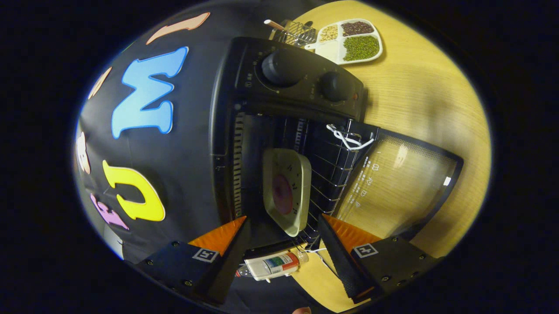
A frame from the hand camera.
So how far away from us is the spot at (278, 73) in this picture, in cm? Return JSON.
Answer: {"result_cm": 8.5}
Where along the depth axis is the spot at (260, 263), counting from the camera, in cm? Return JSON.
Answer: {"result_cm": 26.5}
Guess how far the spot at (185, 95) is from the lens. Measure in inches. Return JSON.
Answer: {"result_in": 12.4}
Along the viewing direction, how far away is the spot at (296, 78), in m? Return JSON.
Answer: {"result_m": 0.094}
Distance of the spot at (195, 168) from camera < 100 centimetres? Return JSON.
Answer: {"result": true}
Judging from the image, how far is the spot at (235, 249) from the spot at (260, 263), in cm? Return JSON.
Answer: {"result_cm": 28.4}
